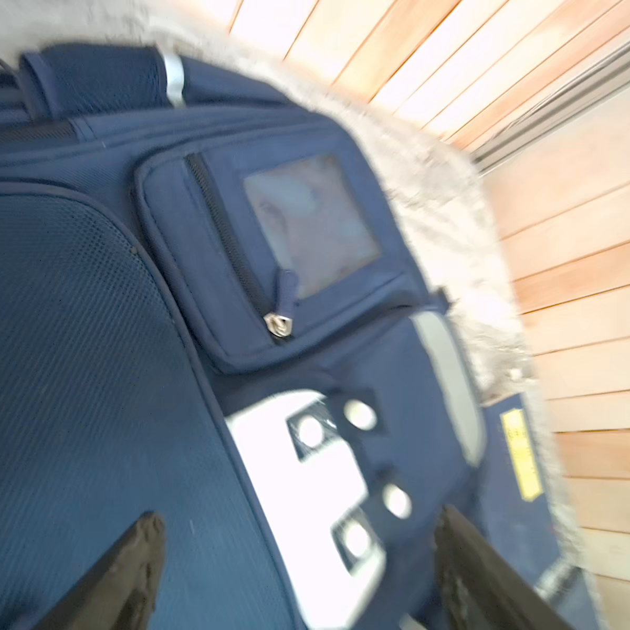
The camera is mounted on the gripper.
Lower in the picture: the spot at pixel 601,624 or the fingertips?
the spot at pixel 601,624
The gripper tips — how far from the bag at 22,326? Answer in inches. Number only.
4.5
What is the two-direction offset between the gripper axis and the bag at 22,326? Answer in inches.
3.8 to the left / 1.2 up
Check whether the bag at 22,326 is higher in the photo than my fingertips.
yes
